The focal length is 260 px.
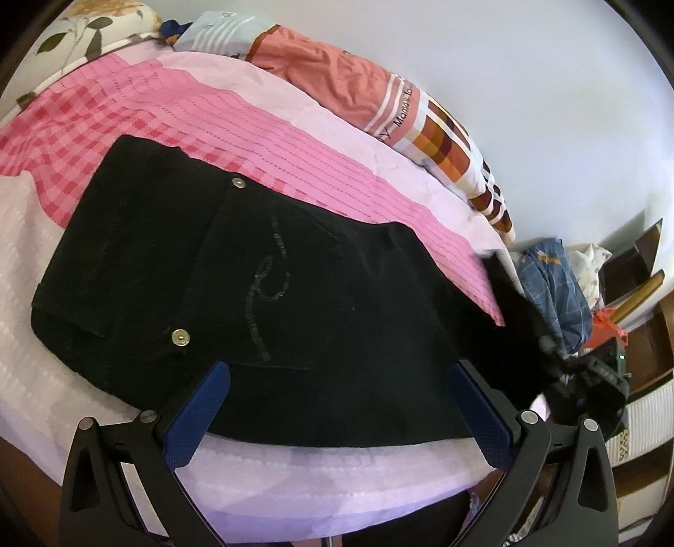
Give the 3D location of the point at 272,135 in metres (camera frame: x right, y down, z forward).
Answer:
(-0.084, -0.187, 0.280)

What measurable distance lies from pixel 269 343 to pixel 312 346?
0.032 m

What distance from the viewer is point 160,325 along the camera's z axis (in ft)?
0.368

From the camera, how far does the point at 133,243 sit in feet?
0.356

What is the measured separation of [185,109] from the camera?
0.213 metres

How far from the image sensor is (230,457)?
0.109 m

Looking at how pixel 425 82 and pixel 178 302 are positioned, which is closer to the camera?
pixel 178 302

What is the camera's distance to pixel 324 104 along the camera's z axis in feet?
1.292

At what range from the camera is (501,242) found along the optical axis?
697 mm

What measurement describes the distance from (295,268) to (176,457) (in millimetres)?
145

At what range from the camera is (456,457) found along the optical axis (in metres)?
0.210

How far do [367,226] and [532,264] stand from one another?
0.916 meters

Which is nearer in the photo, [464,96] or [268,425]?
[268,425]

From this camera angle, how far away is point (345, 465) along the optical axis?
14.1 centimetres

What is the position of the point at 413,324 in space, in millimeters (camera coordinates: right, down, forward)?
(73, 40, 248)

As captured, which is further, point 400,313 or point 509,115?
point 509,115

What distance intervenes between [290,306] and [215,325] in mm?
54

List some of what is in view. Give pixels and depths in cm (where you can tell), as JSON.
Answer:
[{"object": "pink checked bedsheet", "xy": [177, 105], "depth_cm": 20.7}, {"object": "floral pillow", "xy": [76, 38]}]
